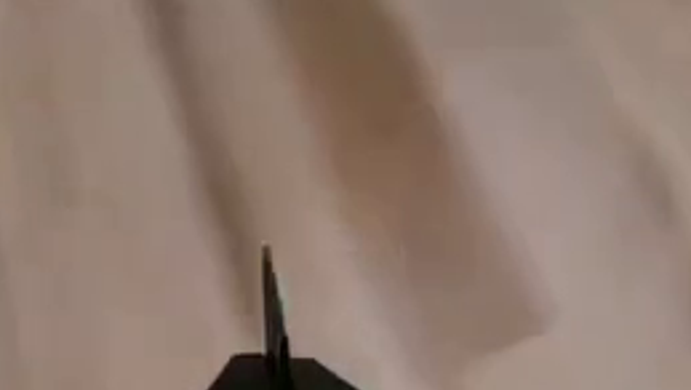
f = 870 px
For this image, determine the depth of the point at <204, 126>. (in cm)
31.5 centimetres
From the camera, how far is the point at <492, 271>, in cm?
25.9 centimetres
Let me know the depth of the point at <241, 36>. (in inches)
12.8 inches
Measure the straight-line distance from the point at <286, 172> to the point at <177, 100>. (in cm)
6.0 centimetres
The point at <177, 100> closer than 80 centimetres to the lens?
yes
